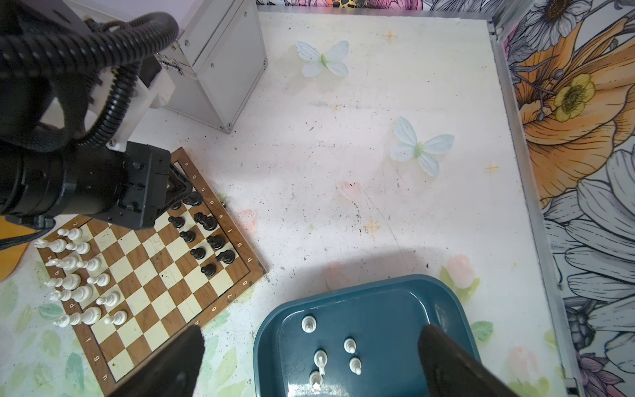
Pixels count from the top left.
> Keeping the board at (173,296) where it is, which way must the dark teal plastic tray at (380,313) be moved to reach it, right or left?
left
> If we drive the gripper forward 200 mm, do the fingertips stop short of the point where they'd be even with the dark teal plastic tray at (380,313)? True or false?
false
